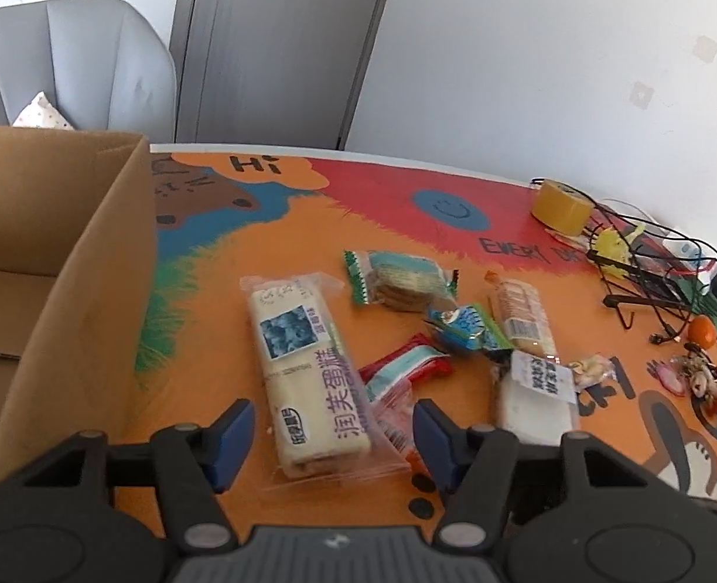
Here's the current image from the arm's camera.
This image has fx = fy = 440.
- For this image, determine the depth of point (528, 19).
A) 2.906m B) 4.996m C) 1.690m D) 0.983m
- D) 0.983m
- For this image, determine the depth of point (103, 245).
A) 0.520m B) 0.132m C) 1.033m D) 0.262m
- B) 0.132m
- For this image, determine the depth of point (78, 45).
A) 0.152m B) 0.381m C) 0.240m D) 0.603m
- D) 0.603m
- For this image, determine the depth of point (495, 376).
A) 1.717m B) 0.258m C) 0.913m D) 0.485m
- B) 0.258m
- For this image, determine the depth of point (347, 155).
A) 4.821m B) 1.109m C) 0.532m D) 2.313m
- C) 0.532m
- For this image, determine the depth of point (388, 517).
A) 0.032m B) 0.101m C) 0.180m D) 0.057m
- C) 0.180m
